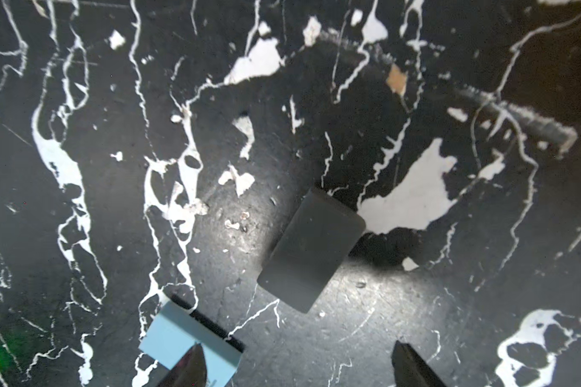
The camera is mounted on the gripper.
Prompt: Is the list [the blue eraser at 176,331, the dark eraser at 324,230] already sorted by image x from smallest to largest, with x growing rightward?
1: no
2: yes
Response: 2

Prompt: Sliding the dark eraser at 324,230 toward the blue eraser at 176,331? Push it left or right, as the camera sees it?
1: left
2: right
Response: 1

